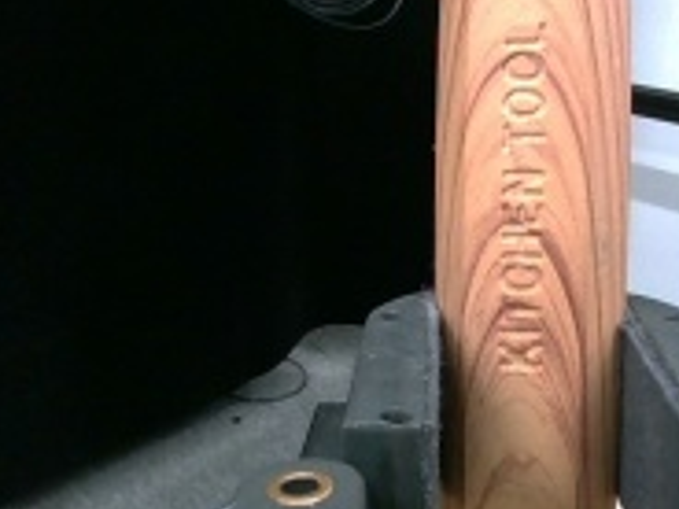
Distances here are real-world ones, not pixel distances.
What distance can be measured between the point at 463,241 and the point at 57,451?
1470 mm

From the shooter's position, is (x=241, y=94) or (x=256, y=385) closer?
(x=241, y=94)

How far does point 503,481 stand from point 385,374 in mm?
23

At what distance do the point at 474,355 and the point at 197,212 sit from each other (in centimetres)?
140.6

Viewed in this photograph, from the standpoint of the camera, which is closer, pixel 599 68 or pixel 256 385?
pixel 599 68

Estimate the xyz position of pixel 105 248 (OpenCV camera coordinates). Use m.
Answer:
(-0.373, -0.006, 1.375)

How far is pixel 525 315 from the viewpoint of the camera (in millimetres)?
92

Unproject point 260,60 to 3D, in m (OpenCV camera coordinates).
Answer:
(-0.130, -0.334, 1.454)

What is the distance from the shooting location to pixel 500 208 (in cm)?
9.3

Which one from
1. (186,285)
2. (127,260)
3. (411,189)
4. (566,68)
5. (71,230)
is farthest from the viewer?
(411,189)

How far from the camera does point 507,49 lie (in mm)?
93

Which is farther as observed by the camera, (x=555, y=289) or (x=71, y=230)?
(x=71, y=230)

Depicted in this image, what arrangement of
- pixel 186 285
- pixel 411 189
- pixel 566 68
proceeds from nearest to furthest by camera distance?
pixel 566 68, pixel 186 285, pixel 411 189

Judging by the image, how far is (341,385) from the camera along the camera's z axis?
5.864 feet

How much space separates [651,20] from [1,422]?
1315 mm

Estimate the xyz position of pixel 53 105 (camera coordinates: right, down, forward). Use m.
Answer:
(-0.403, -0.212, 1.239)

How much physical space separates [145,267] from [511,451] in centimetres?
139.4

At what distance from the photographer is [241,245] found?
61.69 inches

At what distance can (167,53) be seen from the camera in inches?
52.49

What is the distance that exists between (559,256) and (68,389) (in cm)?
142.5

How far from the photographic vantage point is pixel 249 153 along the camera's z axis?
150.9cm

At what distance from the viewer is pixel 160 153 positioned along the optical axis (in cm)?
138.7

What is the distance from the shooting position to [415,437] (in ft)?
0.241
